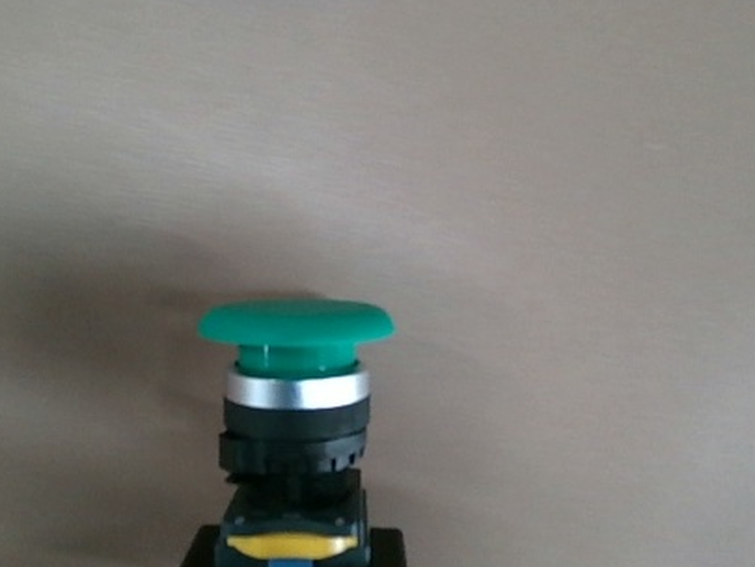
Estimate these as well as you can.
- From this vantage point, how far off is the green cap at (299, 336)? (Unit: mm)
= 135
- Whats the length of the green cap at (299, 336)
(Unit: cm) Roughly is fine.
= 3
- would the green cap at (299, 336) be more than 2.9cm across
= No
